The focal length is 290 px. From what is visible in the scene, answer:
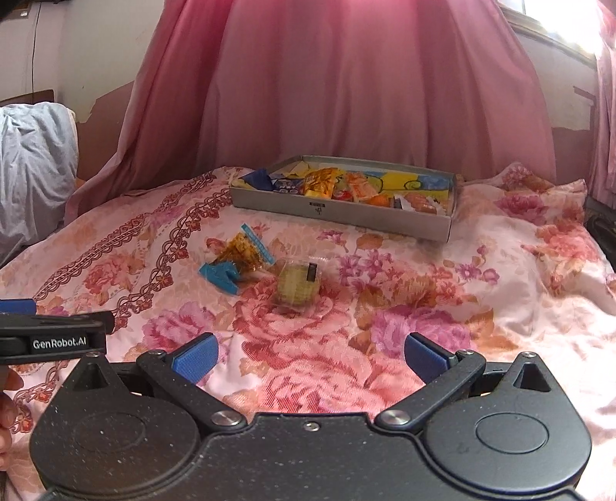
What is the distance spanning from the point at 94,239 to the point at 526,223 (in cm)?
78.0

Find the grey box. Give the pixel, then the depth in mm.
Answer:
[385, 220], 364 mm

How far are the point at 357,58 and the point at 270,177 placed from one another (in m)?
0.360

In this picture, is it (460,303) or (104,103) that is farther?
(104,103)

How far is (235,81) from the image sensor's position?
56.6 cm

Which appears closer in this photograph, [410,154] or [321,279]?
[321,279]

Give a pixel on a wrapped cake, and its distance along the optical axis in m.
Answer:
(298, 283), 0.328 m

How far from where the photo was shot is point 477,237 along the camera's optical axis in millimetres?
355

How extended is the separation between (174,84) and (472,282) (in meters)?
0.735

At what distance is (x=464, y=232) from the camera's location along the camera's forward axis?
37.1 centimetres

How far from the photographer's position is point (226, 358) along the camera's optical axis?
0.264m

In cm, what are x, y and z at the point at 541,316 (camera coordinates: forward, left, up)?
(27.5, -29.2, -6.4)

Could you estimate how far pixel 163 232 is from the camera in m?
0.414

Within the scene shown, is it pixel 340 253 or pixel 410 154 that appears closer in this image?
pixel 340 253

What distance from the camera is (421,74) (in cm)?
51.6

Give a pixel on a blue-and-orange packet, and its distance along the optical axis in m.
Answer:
[237,262], 0.364 m

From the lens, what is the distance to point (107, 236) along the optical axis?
1.469 ft

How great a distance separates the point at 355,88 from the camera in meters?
0.585

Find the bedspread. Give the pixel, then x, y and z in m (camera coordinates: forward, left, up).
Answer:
[443, 308], at (0.312, -0.155, -0.050)

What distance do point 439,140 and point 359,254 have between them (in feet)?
1.538

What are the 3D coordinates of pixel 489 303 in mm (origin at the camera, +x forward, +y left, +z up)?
(296, -214, -44)
